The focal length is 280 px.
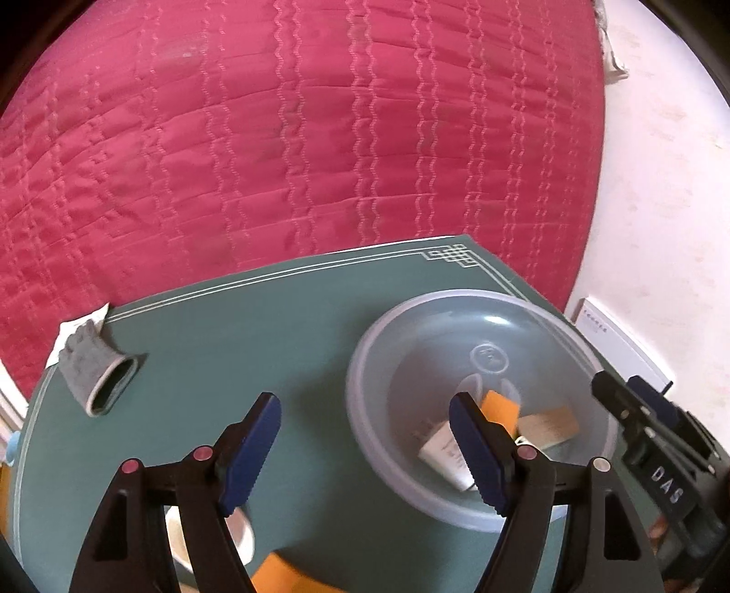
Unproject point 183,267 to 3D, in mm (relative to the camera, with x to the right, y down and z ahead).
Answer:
(-273, -79, 350)

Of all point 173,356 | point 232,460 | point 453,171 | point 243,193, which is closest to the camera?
point 232,460

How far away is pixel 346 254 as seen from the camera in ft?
1.34

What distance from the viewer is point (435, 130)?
348 mm

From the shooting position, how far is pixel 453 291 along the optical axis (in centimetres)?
26.6

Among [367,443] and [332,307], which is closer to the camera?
[367,443]

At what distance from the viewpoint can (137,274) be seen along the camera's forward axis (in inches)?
12.70

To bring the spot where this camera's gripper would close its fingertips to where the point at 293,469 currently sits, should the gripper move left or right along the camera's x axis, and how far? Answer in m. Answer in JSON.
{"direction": "left", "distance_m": 0.051}

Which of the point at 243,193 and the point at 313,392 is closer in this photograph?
the point at 313,392

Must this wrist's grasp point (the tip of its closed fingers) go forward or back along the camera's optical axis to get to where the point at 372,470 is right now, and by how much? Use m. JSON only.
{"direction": "forward", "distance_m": 0.042}

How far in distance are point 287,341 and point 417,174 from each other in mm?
317

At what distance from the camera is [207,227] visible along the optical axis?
337mm

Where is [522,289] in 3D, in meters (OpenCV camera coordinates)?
(0.209, -0.040, 0.334)

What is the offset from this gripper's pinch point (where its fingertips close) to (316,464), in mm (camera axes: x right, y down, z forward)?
(-34, 66, 46)

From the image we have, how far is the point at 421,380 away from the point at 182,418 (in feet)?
0.70

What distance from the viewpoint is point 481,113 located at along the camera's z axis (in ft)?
1.12

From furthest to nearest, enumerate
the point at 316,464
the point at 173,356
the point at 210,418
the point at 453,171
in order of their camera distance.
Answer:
1. the point at 453,171
2. the point at 173,356
3. the point at 210,418
4. the point at 316,464

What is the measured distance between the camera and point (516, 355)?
243 mm

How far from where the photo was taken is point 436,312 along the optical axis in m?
0.26

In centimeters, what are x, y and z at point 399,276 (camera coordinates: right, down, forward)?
(4.3, -5.7, 36.2)

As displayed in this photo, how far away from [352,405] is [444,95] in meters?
0.44

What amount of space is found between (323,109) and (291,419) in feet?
1.21

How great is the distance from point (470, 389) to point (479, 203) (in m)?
0.37

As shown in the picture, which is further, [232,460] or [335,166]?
[335,166]

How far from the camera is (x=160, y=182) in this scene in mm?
273

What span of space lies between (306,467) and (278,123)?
38.5 cm

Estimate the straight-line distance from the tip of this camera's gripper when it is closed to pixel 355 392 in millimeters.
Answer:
57
